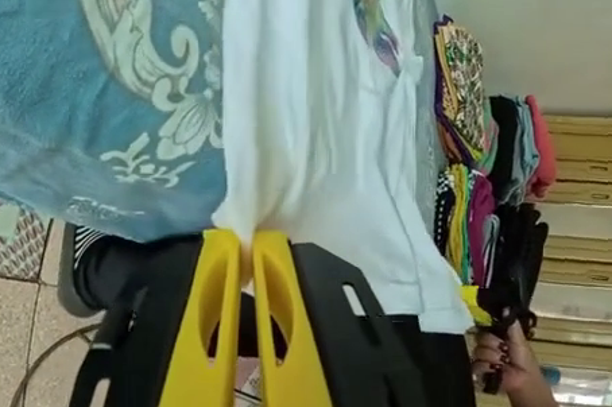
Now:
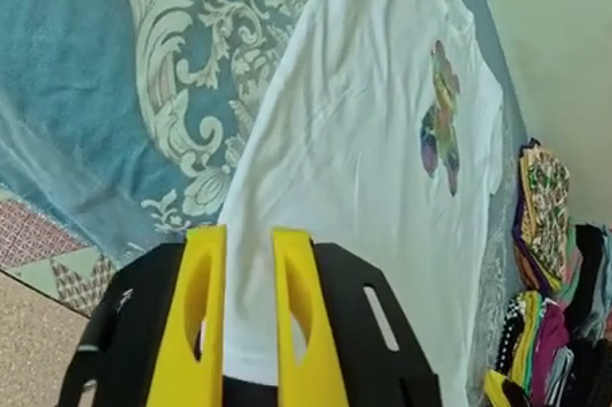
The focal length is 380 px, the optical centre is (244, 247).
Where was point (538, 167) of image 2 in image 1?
[454, 44]
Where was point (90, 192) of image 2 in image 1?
[23, 154]
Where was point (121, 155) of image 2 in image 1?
[70, 101]
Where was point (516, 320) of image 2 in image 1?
[447, 193]
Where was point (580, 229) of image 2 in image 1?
[494, 101]
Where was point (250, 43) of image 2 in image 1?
out of view
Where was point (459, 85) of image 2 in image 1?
out of view
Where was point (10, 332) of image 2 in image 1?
out of view
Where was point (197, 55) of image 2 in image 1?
out of view
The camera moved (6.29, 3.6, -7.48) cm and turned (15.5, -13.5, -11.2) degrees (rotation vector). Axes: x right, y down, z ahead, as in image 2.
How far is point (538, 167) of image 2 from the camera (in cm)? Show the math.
In image 1: (454, 44)
Lens distortion: too large to triangulate
Depth by eye ≈ 116.2 cm
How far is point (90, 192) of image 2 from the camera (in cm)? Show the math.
In image 1: (23, 154)
Lens distortion: too large to triangulate
Depth by eye ≈ 34.0 cm
